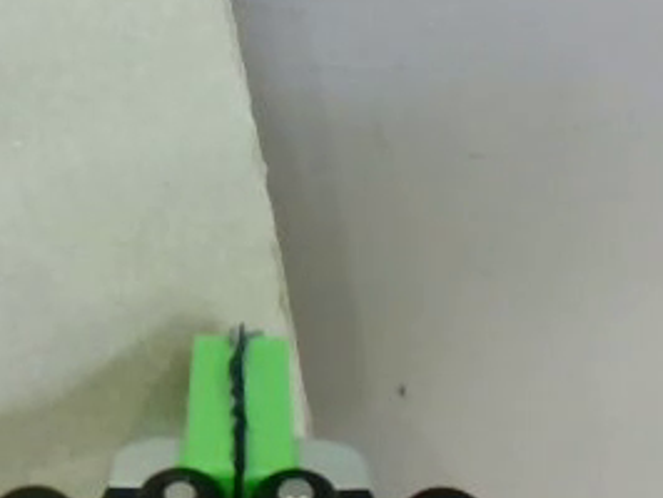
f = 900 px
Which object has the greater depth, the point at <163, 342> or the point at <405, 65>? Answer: point at <405, 65>
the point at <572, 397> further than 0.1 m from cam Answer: yes
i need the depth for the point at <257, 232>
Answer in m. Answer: 0.152
